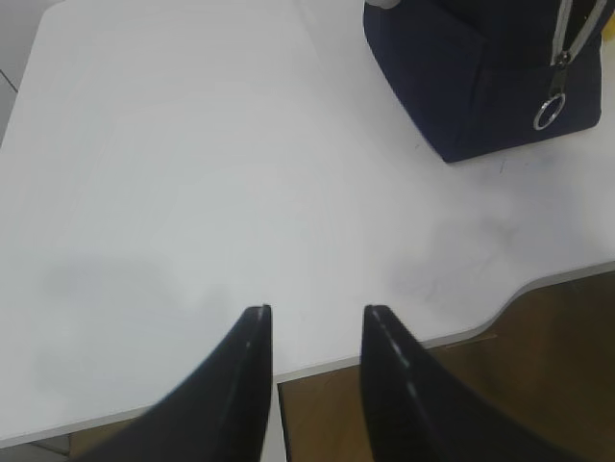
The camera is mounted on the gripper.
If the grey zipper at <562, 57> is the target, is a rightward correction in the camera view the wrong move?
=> no
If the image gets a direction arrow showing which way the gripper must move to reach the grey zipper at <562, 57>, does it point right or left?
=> right
